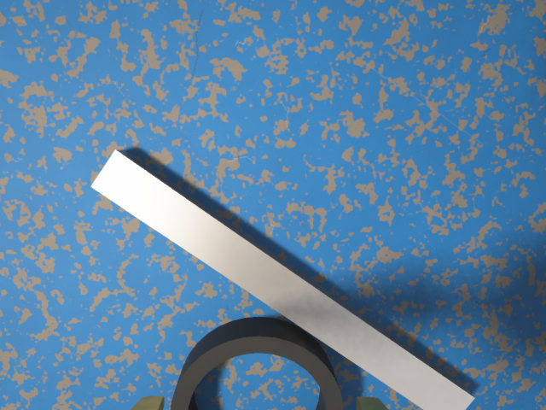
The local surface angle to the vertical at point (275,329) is 0 degrees.
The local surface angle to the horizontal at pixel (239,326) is 90 degrees.
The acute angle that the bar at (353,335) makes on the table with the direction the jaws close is 35 degrees.
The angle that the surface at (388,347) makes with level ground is 0 degrees.
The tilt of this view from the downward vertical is 9 degrees.
